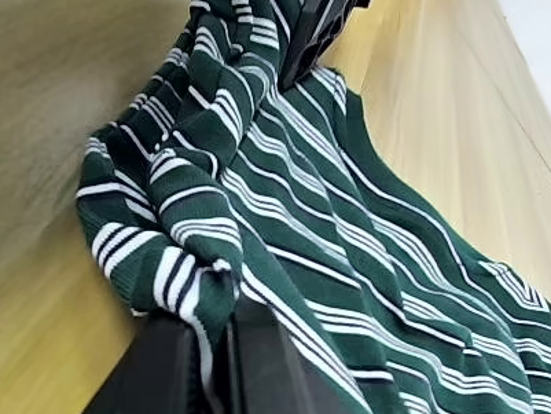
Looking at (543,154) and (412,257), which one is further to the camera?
(543,154)

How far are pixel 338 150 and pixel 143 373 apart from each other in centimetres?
19.3

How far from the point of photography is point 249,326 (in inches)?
2.98

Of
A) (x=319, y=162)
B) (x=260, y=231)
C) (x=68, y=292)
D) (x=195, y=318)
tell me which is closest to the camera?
(x=195, y=318)

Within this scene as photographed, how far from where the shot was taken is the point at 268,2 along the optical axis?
0.658 feet

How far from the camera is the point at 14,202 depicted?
4.47 inches

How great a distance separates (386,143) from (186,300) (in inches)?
10.00

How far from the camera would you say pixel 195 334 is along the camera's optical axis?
7.6 centimetres

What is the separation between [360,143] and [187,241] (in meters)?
0.176

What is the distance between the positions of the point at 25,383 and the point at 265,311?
2.59 inches

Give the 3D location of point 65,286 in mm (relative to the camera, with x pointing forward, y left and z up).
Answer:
(111, 59, -22)

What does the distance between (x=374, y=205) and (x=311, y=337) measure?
13.3cm

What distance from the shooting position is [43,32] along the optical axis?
0.152 metres

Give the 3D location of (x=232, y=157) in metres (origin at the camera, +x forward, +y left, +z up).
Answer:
(0.160, 0.016, 0.018)

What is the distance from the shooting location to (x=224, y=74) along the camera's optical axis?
167 mm

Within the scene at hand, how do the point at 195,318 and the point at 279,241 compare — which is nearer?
the point at 195,318

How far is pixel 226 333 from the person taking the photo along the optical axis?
7.8 centimetres

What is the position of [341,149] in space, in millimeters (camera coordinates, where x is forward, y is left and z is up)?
(247, -37, 32)

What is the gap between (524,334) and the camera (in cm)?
26.8

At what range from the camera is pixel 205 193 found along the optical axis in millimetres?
120

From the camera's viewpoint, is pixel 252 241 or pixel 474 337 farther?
pixel 474 337

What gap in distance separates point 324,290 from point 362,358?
0.028 meters

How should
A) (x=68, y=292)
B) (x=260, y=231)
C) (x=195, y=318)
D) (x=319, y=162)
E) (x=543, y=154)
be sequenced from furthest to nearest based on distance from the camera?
(x=543, y=154)
(x=319, y=162)
(x=260, y=231)
(x=68, y=292)
(x=195, y=318)
